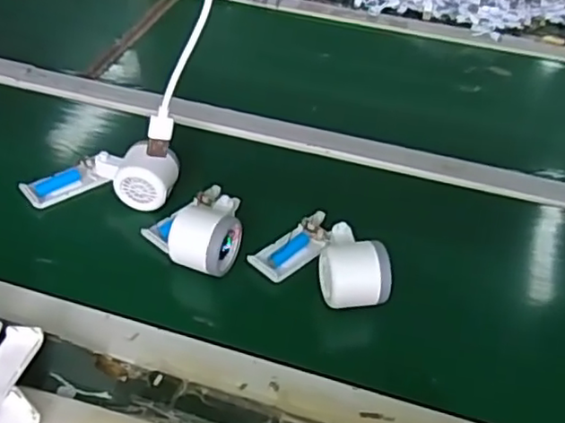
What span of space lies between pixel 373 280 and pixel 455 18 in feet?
1.967

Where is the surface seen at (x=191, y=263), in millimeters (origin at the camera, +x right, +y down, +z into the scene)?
(-85, 49, 572)

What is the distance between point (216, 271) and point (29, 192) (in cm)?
23.7

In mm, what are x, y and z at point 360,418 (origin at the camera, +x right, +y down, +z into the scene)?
(62, 166, 487)

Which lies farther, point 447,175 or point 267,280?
point 447,175

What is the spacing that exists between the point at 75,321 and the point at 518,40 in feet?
2.514

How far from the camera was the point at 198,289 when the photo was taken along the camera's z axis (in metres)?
0.603

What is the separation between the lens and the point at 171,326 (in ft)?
1.798

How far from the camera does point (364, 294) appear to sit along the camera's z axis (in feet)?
1.794

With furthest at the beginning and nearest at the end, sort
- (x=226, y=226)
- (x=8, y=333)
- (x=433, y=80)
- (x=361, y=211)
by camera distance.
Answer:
(x=433, y=80) → (x=361, y=211) → (x=226, y=226) → (x=8, y=333)

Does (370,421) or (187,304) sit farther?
(187,304)

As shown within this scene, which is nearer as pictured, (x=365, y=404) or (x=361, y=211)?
(x=365, y=404)

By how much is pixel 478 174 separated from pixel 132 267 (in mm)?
422

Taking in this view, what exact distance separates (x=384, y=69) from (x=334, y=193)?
26.2cm

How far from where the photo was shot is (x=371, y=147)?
0.781m

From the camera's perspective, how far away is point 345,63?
905 mm

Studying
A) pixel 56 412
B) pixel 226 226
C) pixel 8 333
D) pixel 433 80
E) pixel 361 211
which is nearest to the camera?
pixel 56 412

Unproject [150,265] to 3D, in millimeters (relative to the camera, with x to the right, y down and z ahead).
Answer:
(-134, 55, 621)

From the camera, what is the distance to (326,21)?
3.273 feet

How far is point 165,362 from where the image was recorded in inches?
20.36

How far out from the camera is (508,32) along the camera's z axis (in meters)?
0.979

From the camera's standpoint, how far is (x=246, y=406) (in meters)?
0.492

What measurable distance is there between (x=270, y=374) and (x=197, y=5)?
2.432 feet
